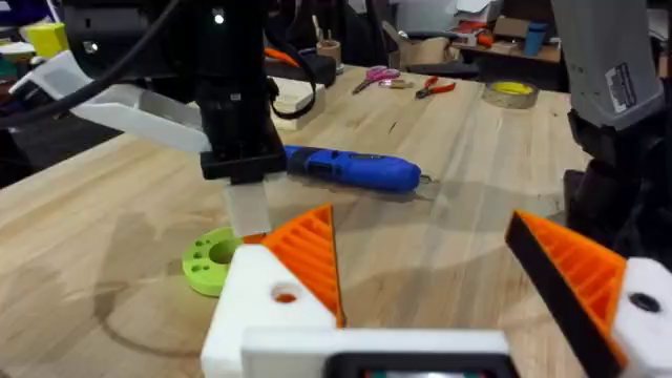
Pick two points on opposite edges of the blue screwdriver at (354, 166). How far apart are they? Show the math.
Physical span ≈ 4.5 cm
Opposite edges: (352, 185), (356, 152)
Span in pixels = √((356 - 352)² + (185 - 152)²) = 33 px
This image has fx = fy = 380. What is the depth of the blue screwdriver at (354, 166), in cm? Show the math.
Depth = focal length × physical span / span in pixels = 380 × 4.5 / 33 = 51.8 cm
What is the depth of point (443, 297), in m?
0.367
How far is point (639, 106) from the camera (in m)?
0.347
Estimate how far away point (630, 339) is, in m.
0.127
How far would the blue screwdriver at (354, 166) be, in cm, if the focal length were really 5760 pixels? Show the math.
Depth = focal length × physical span / span in pixels = 5760 × 4.5 / 33 = 785.5 cm
